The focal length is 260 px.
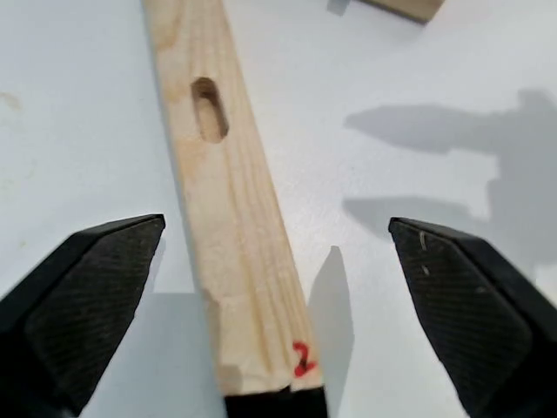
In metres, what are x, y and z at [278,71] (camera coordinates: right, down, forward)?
(0.001, -0.082, 0.151)

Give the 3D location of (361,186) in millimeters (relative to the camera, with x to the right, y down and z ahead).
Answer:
(45, -15, 140)

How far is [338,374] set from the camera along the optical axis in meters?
0.12

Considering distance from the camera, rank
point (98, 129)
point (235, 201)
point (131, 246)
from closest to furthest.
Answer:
point (131, 246) < point (235, 201) < point (98, 129)

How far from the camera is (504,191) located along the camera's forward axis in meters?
0.15

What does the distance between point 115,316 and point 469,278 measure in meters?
0.09

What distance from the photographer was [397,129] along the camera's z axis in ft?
0.48

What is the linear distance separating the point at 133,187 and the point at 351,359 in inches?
5.06

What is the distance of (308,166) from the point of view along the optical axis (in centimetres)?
14.0

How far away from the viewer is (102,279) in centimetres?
6.8

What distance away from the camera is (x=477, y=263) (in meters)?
0.06

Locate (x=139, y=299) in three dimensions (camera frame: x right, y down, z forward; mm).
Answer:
(-44, 27, 84)

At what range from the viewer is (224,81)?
0.410 feet

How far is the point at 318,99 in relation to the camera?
14.9 cm

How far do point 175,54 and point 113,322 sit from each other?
121 mm

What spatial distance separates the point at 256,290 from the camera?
3.91 inches

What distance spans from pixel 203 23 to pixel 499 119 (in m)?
0.17

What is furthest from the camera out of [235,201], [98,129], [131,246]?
[98,129]

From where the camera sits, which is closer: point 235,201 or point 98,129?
point 235,201

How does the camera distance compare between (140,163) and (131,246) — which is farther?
(140,163)

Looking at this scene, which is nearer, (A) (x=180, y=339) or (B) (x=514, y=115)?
(A) (x=180, y=339)

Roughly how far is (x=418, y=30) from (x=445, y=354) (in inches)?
7.32
